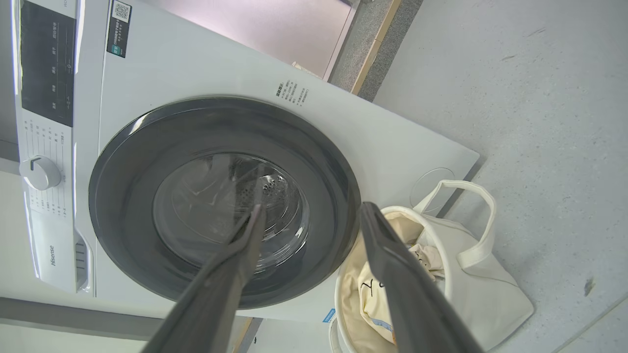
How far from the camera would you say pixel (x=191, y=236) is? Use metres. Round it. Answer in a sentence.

The camera is separated from pixel (x=191, y=236) by 0.52 meters.

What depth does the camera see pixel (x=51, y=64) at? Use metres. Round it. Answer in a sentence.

Pixel (x=51, y=64) has a depth from the camera of 0.32 meters.

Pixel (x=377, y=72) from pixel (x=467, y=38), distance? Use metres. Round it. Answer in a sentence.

distance from pixel (x=377, y=72) to pixel (x=467, y=38) is roughly 0.36 meters

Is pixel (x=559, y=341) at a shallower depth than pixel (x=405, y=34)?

yep

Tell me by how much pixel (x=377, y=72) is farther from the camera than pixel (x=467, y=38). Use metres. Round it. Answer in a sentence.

The additional distance from the camera to pixel (x=377, y=72), beyond pixel (x=467, y=38), is 0.30 meters.

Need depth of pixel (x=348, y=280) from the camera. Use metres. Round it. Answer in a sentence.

Seen from the camera, pixel (x=348, y=280) lies at a depth of 0.57 meters.

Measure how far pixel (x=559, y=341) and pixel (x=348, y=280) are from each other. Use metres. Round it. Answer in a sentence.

A string stretched from pixel (x=559, y=341) to pixel (x=348, y=280) would measure 0.37 meters.

